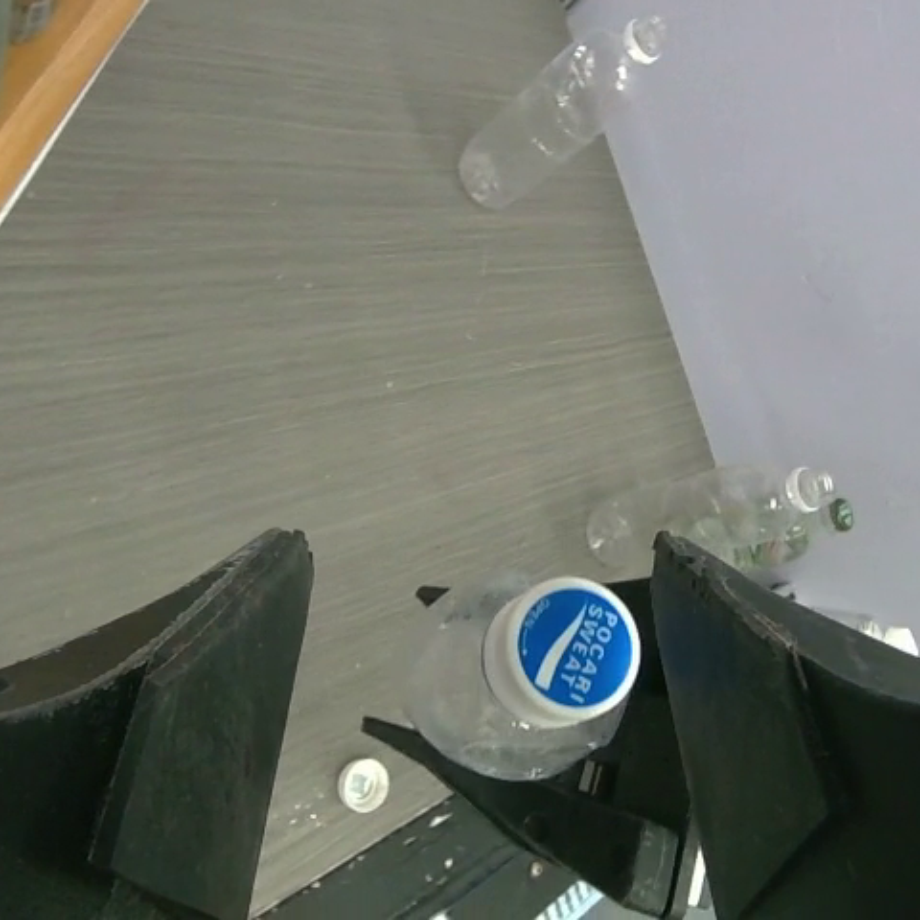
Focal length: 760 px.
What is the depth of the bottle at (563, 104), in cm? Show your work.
Actual span ~ 6.3 cm
Edge pixels: (537, 77), (595, 136)
Apparent span = sqrt((595 - 537)**2 + (136 - 77)**2) = 83 px
Depth = focal length * actual span / apparent span = 760 * 6.3 / 83 = 57.7 cm
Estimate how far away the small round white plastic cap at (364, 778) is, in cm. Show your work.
Actual span ~ 3.1 cm
Edge pixels: (364, 759), (364, 811)
Apparent span = 811 - 759 = 52 px
Depth = focal length * actual span / apparent span = 760 * 3.1 / 52 = 45.3 cm
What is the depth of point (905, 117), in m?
0.64
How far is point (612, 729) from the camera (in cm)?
22.3
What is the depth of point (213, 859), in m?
0.10
